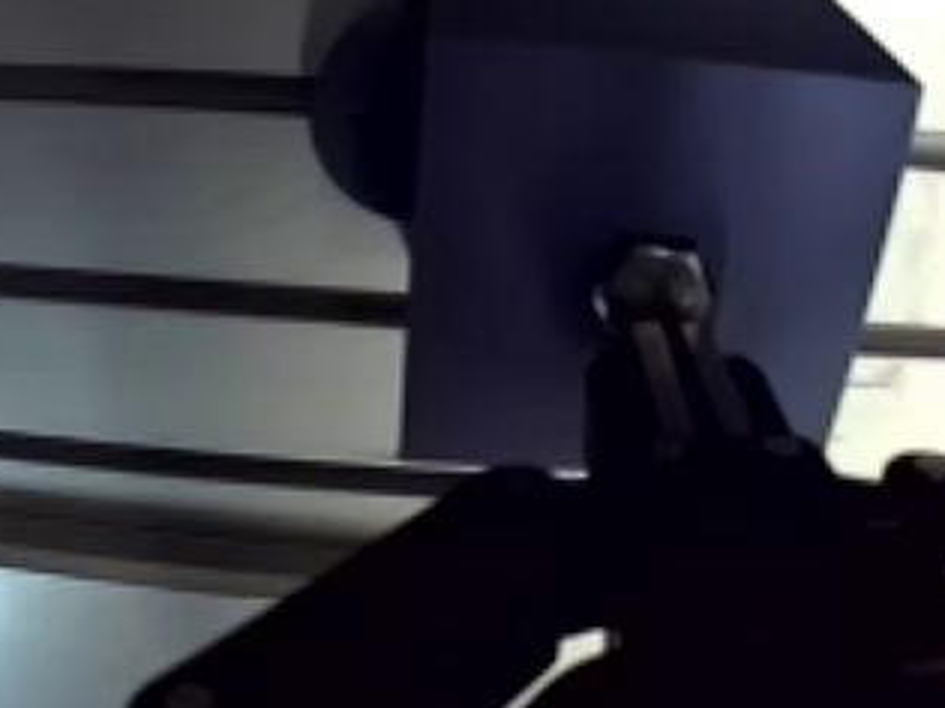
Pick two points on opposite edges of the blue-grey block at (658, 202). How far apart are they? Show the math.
Physical size ≈ 7.3 cm
Opposite edges: (415, 199), (892, 206)
Size in the image = √((892 − 415)² + (206 − 199)²) = 477 px
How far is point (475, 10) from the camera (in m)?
0.171
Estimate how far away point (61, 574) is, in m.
0.285
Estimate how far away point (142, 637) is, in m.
0.296
